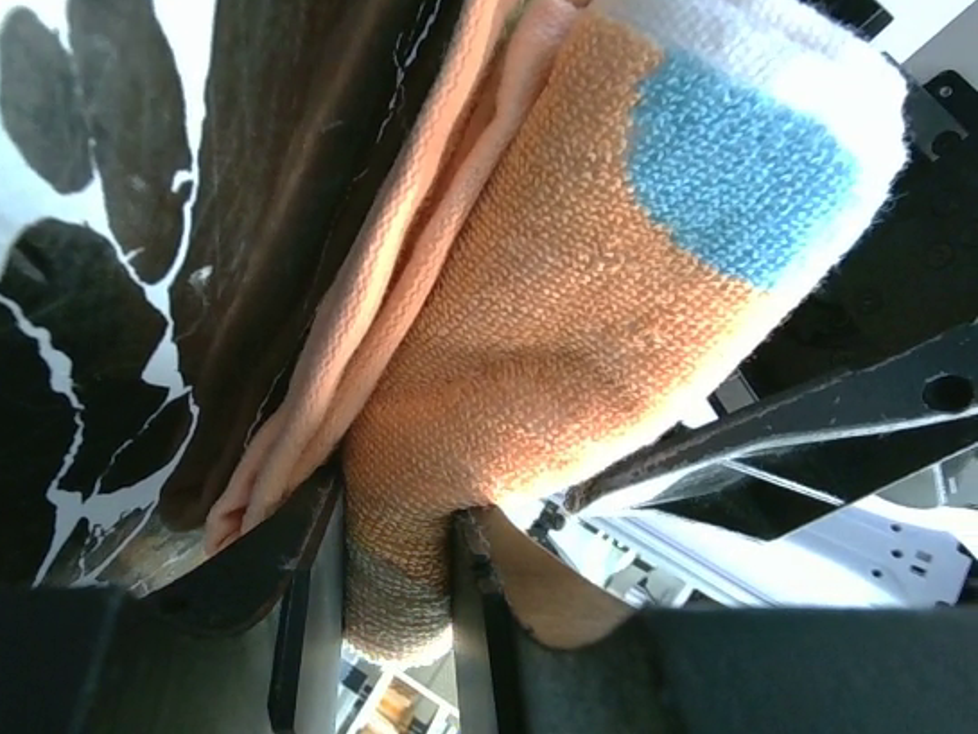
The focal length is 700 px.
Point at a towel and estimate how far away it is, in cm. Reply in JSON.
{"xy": [700, 149], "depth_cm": 8.9}
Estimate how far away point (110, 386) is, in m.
0.074
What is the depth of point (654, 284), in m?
0.098
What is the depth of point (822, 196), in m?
0.087
